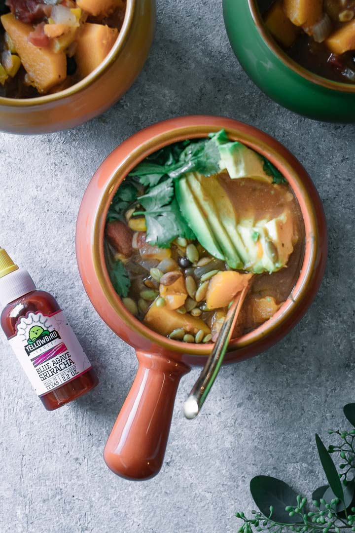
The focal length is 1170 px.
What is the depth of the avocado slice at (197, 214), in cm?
60.6
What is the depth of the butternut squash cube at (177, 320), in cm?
61.2
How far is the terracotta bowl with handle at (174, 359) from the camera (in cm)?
60.2
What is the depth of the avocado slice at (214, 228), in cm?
60.7
